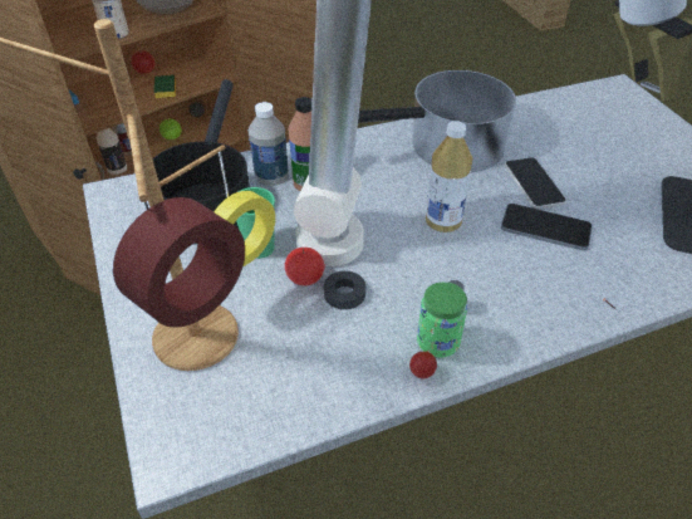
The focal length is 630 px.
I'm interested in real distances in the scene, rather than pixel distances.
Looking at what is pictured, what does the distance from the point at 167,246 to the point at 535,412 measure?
1520 millimetres

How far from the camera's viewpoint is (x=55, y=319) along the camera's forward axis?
2.075m

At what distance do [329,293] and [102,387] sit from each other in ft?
3.857

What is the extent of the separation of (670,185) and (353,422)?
81.0 centimetres

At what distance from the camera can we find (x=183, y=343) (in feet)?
3.061

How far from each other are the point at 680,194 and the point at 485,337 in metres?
0.551

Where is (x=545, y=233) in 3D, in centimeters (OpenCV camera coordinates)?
(35.9, -4.8, 110.5)

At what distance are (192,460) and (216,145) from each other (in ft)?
1.876

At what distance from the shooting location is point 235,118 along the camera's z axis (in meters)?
2.360

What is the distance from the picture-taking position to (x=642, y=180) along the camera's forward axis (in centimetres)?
122.6

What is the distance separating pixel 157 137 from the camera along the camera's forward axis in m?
2.365

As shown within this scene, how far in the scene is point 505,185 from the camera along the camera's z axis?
1215 mm

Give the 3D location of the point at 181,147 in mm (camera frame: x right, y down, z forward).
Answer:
(-291, -198, 1147)

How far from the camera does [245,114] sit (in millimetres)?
2299

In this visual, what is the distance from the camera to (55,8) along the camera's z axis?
2.010 m

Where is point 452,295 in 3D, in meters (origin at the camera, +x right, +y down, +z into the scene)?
(0.150, 0.051, 0.872)

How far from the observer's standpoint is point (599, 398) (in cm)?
182.9
